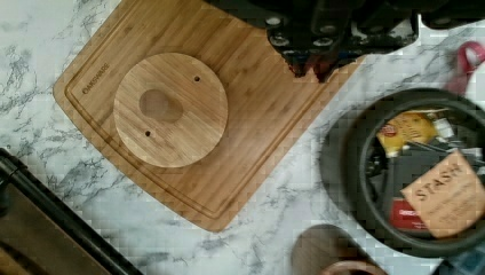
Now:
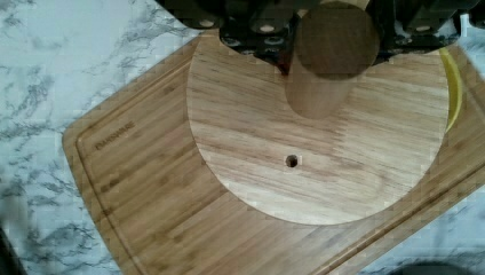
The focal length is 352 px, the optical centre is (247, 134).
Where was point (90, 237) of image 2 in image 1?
[100, 167]
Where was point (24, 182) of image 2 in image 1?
[31, 142]
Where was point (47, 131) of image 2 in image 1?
[37, 95]
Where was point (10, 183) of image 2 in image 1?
[20, 146]
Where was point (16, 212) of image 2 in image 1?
[32, 167]
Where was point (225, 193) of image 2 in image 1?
[197, 97]
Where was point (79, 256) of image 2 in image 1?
[94, 185]
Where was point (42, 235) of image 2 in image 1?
[59, 179]
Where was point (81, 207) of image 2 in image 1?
[85, 146]
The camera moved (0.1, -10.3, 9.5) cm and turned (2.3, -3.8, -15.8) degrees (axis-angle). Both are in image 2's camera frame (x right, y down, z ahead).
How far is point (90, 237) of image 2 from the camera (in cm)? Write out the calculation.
Match in image 1: (100, 167)
Lens distortion: small
With the camera's turn undone = (100, 167) rotated by (-2.3, 3.8, 15.8) degrees = (121, 143)
Shift in y = 143 - 237 = -94 px
Pixels from centre = 143 - 134 = 9 px
Depth = (focal length · move down - pixels from centre · move ahead) / shift = (352 · (-10.3) - 9 · 9.5) / (-94) = (-3625.6 - 85.5) / (-94) = -3711.1 / (-94) = 39.5 cm
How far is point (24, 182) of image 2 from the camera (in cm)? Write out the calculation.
Match in image 1: (31, 142)
Lens distortion: small
With the camera's turn undone = (31, 142) rotated by (-2.3, 3.8, 15.8) degrees = (66, 102)
Shift in y = 102 - 182 = -80 px
Pixels from centre = 102 - 134 = -32 px
Depth = (focal length · move down - pixels from centre · move ahead) / shift = (352 · (-10.3) - (-32) · 9.5) / (-80) = (-3625.6 - (-304)) / (-80) = -3321.6 / (-80) = 41.5 cm
